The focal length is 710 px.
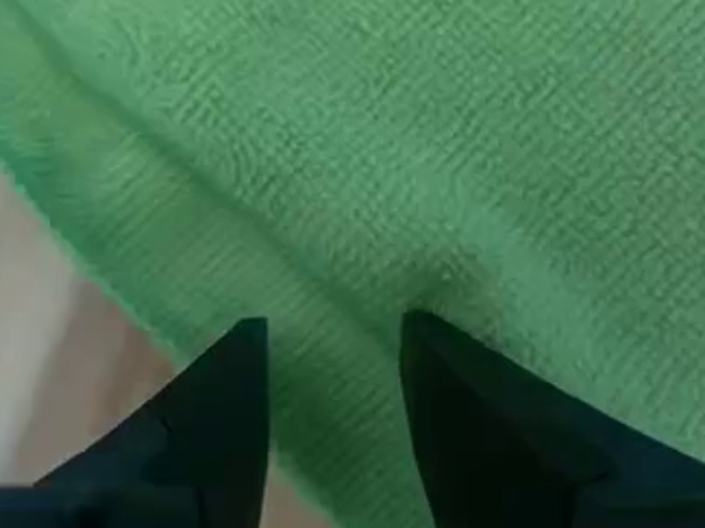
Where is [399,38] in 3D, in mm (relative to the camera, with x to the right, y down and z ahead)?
(8, -38, 120)

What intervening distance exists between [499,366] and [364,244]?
38 millimetres

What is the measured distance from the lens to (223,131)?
119mm

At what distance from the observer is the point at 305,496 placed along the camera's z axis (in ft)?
0.404

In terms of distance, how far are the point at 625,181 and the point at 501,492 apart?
0.210ft

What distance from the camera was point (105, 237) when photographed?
0.123 meters

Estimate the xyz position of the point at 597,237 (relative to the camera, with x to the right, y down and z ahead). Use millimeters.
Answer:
(39, -4, 119)

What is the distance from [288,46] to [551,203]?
0.168ft

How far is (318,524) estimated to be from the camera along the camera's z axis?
12.4 centimetres

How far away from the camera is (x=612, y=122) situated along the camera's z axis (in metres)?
0.119

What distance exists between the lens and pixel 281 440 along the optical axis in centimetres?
12.2

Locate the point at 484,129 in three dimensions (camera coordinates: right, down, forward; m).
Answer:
(0.021, -0.022, 0.119)

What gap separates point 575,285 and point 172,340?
0.224 feet

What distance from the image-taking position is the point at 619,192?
0.390 ft

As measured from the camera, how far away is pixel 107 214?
0.402ft

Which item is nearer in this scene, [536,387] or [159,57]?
[536,387]

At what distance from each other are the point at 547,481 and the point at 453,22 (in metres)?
0.081

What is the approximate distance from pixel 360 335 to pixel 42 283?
0.061m

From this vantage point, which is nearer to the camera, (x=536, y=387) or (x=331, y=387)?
(x=536, y=387)

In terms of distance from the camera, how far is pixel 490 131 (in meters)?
0.119

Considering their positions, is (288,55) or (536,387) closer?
(536,387)
